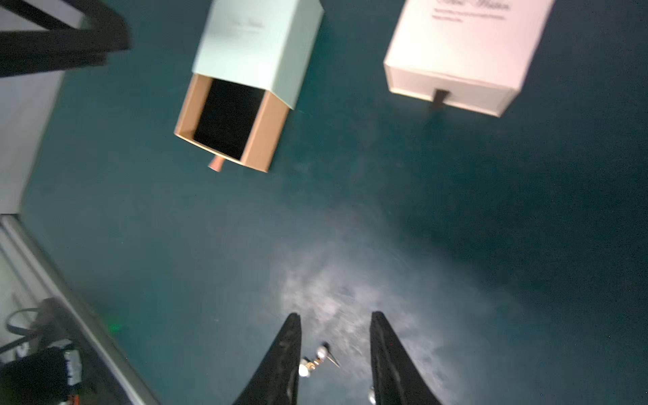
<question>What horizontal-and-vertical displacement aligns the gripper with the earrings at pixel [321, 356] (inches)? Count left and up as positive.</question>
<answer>+0.3, -4.1</answer>
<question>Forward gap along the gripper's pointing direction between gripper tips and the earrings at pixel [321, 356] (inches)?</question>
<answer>2.1</answer>
